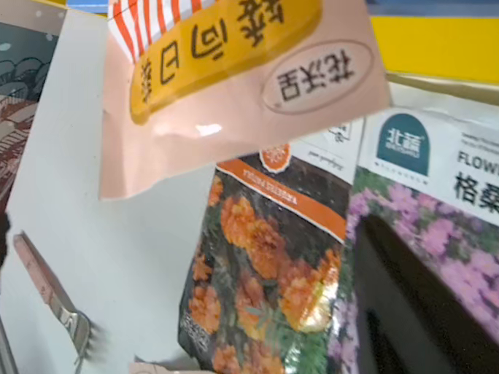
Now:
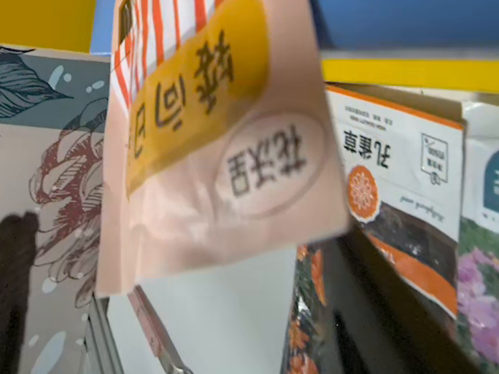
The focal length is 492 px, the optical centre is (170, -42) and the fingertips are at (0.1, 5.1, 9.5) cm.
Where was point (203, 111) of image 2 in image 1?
[248, 44]
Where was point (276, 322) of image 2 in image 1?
[181, 261]
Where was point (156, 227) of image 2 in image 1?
[190, 132]
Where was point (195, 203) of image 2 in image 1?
[237, 110]
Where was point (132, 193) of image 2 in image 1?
[155, 113]
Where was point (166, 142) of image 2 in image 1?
[206, 68]
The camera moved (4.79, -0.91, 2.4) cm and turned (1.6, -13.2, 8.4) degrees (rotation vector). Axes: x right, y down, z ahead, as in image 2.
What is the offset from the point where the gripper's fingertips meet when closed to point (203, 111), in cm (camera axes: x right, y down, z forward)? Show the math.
Same point in image 1: (248, 44)
Lens distortion: small
Without the rotation = (248, 44) rotated by (-1.6, 13.2, -8.4) degrees = (385, 43)
Shift in x = 385 - 203 = 182 px
Pixels from centre = 385 - 170 = 215 px
Depth = (focal length · move right - pixels from centre · move ahead) / shift = (492 · 4.79 - 215 · 2.4) / 182 = (2356.68 - 516) / 182 = 1840.68 / 182 = 10.1 cm
Right of the camera ≈ 0.7 cm
Down from the camera ≈ 2.9 cm
Offset = (right, down, depth) - fingertips = (0.7, 2.9, 10.1) - (0.1, 5.1, 9.5) = (0.6, -2.2, 0.6) cm
Between the fingers? maybe
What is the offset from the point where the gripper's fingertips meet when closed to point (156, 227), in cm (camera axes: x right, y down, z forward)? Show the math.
Same point in image 1: (190, 132)
Lens distortion: small
Without the rotation = (190, 132) rotated by (-1.6, 13.2, -8.4) degrees = (335, 142)
Shift in x = 335 - 156 = 179 px
Pixels from centre = 335 - 170 = 165 px
Depth = (focal length · move right - pixels from centre · move ahead) / shift = (492 · 4.79 - 165 · 2.4) / 179 = (2356.68 - 396) / 179 = 1960.68 / 179 = 11.0 cm
Right of the camera ≈ -0.3 cm
Down from the camera ≈ 5.7 cm
Offset = (right, down, depth) - fingertips = (-0.3, 5.7, 11.0) - (0.1, 5.1, 9.5) = (-0.4, 0.6, 1.5) cm
Between the fingers? maybe
